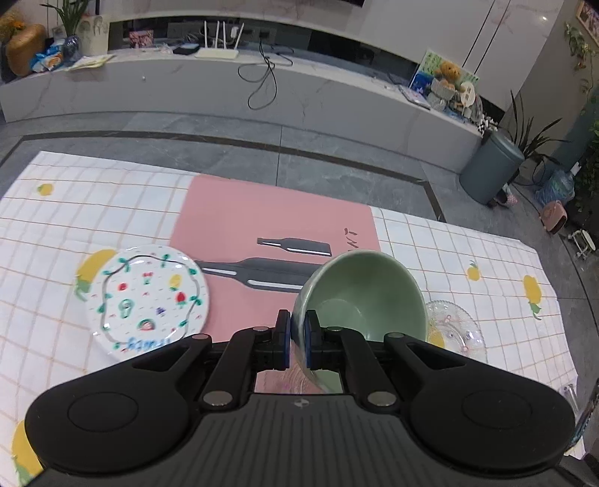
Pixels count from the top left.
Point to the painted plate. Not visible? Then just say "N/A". x=146, y=296
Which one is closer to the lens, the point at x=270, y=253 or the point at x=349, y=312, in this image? the point at x=349, y=312
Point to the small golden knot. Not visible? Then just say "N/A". N/A
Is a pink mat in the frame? yes
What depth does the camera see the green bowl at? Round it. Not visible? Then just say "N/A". about 20 cm
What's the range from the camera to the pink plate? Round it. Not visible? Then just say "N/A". N/A
